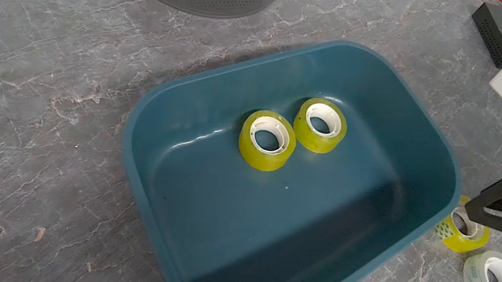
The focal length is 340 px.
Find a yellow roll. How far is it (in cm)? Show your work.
Position in the image: (321, 109)
Edge pixels: (300, 108), (339, 142)
Size in pixels = sqrt((339 - 300)**2 + (142 - 108)**2) = 52 px
Real size ~ 4.6 cm
Distance = focal length * real size / size in pixels = 340 * 4.6 / 52 = 30.1 cm
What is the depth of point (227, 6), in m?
0.38
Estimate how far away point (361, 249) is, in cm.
28.5
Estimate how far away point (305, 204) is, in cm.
29.5
